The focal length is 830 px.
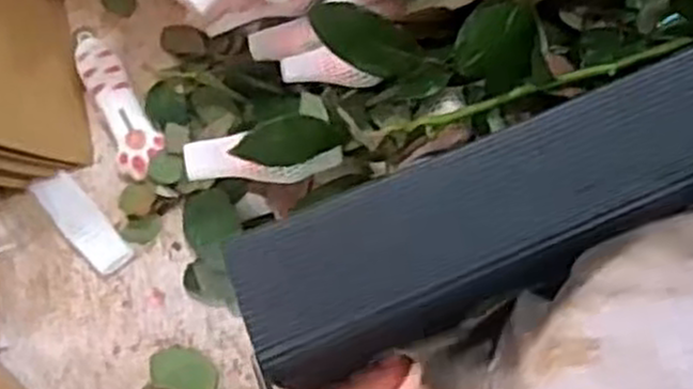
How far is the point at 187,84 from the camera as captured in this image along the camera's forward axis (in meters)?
0.544

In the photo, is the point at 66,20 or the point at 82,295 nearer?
the point at 82,295

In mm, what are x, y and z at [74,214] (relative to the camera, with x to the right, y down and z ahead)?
(-167, 12, 523)

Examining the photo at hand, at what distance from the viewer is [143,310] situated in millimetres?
500

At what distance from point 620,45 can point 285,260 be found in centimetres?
28.6

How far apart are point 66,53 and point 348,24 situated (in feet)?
0.696

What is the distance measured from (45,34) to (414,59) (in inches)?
10.11

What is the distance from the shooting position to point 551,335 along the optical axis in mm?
259

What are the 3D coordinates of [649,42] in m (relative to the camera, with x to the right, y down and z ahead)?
(0.182, -0.091, 0.483)

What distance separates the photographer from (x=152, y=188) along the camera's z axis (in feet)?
1.716

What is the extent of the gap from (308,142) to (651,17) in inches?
8.37

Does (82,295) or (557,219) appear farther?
(82,295)

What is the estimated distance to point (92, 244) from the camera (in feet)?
1.683

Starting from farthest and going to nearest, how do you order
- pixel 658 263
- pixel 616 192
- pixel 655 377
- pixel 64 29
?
pixel 64 29 → pixel 616 192 → pixel 658 263 → pixel 655 377

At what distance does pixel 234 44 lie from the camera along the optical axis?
0.555 meters

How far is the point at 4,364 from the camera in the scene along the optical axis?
489 mm

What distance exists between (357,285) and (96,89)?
31.0cm

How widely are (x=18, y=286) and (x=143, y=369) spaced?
0.095 meters

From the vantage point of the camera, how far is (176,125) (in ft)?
1.769

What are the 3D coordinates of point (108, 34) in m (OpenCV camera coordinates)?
(-0.160, -0.108, 0.574)

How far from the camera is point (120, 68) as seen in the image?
552mm

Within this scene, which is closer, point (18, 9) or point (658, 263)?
point (658, 263)

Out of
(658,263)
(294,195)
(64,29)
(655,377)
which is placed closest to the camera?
(655,377)
